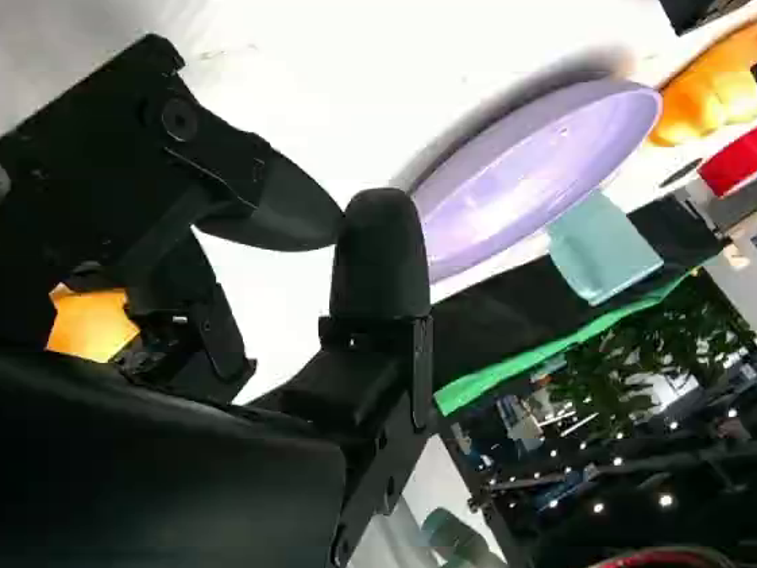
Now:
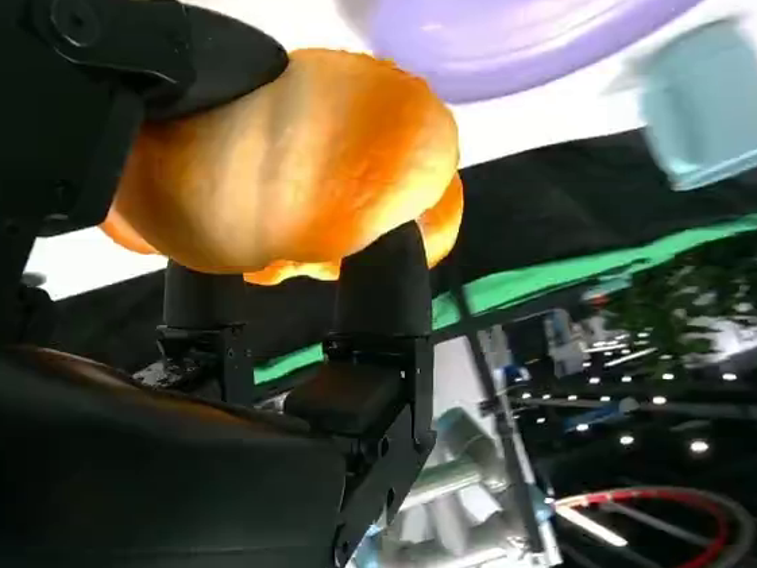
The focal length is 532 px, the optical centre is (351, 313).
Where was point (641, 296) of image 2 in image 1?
[578, 366]
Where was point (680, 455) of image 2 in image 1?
[651, 512]
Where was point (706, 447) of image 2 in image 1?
[672, 499]
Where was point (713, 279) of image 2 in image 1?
[634, 339]
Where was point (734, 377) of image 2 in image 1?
[678, 425]
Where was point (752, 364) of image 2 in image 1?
[690, 410]
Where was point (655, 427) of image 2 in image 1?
[621, 489]
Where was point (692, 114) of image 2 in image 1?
[589, 256]
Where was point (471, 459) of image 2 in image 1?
[463, 559]
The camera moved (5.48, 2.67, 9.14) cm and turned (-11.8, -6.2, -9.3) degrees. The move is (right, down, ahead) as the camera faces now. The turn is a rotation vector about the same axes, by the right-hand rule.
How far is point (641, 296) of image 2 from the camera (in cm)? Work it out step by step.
In image 1: (578, 366)
Lens distortion: small
With the camera's turn undone = (578, 366) rotated by (11.8, 6.2, 9.3) degrees = (644, 299)
Shift in x = 644 − 641 = 3 px, too small to triangulate
Estimated depth ≈ 431.7 cm
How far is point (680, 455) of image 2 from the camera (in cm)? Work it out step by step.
In image 1: (651, 512)
Lens distortion: small
With the camera's turn undone = (651, 512) rotated by (11.8, 6.2, 9.3) degrees = (681, 453)
Shift in y = 453 − 455 = -2 px, too small to triangulate
Estimated depth ≈ 439.2 cm
